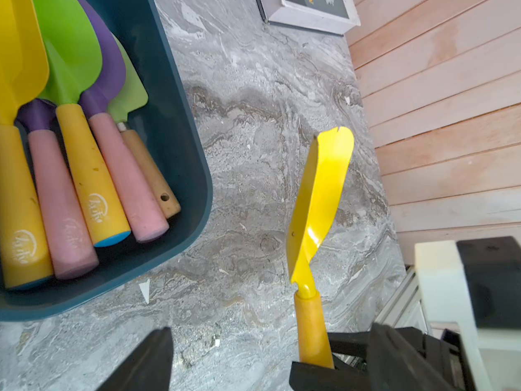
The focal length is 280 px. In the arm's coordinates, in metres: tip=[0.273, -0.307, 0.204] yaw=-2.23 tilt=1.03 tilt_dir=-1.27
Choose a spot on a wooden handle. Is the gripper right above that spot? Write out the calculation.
Wooden handle: at (168, 202)
Spot straight below the gripper: (109, 301)
Gap right in the picture ~ 0.023 m
Gap up in the picture ~ 0.073 m
Picture right, in the arm's axes = (cos(yaw), sin(yaw)) = (cos(-2.23), sin(-2.23)) = (-0.612, -0.790)
Picture up, in the arm's axes = (-sin(yaw), cos(yaw)) = (0.790, -0.612)
Move = gap right * picture right + gap up * picture up = 0.023 * (-0.612, -0.790) + 0.073 * (0.790, -0.612) = (0.044, -0.063) m
New position = tip + move = (0.273, -0.307) + (0.044, -0.063) = (0.317, -0.370) m
Distance to move = sqrt(0.044**2 + (-0.063)**2) = 0.077 m
Lined up (within 0.02 m)? 0.077 >= 0.02, so no
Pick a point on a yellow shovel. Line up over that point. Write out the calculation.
Yellow shovel: at (326, 163)
Spot straight below the gripper: (109, 301)
Gap right in the picture ~ 0.042 m
Gap up in the picture ~ 0.070 m
Picture right, in the arm's axes = (cos(yaw), sin(yaw)) = (cos(-2.23), sin(-2.23)) = (-0.612, -0.790)
Picture up, in the arm's axes = (-sin(yaw), cos(yaw)) = (0.790, -0.612)
Move = gap right * picture right + gap up * picture up = 0.042 * (-0.612, -0.790) + 0.070 * (0.790, -0.612) = (0.030, -0.076) m
New position = tip + move = (0.273, -0.307) + (0.030, -0.076) = (0.303, -0.383) m
Distance to move = sqrt(0.030**2 + (-0.076)**2) = 0.082 m
Lined up before moving (within 0.02 m)? 0.082 >= 0.02, so no
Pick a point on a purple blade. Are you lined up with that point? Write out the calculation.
Purple blade: at (35, 114)
Spot straight below the gripper: (109, 301)
Gap right in the picture ~ -0.072 m
Gap up in the picture ~ 0.126 m
Picture right, in the arm's axes = (cos(yaw), sin(yaw)) = (cos(-2.23), sin(-2.23)) = (-0.612, -0.790)
Picture up, in the arm's axes = (-sin(yaw), cos(yaw)) = (0.790, -0.612)
Move = gap right * picture right + gap up * picture up = -0.072 * (-0.612, -0.790) + 0.126 * (0.790, -0.612) = (0.144, -0.020) m
New position = tip + move = (0.273, -0.307) + (0.144, -0.020) = (0.417, -0.327) m
Distance to move = sqrt(0.144**2 + (-0.020)**2) = 0.145 m
Lined up (within 0.02 m)? 0.145 >= 0.02, so no
